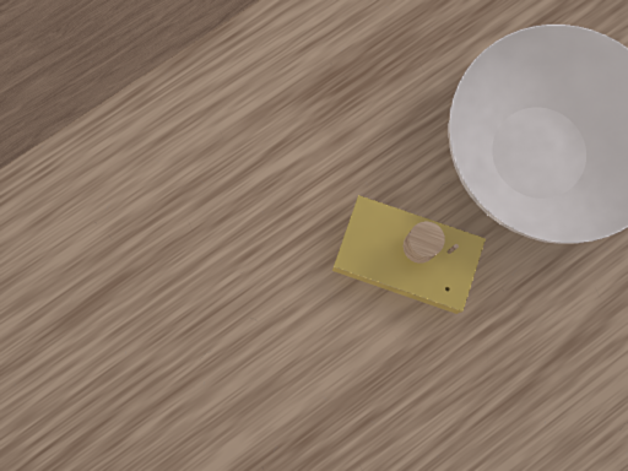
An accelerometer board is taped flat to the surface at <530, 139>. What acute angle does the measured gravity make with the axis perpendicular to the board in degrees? about 0 deg
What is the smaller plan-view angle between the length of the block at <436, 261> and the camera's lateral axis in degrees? about 19 deg
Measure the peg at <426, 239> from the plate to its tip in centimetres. about 4.1 centimeters
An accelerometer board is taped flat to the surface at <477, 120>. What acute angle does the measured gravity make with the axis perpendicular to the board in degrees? about 37 deg
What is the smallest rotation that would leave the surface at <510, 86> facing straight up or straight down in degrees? about 37 deg
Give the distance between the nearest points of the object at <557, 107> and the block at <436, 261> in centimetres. about 2.2 centimeters
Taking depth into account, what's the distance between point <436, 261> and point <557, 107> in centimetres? about 21.5 centimeters
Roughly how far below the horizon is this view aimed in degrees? about 80 deg
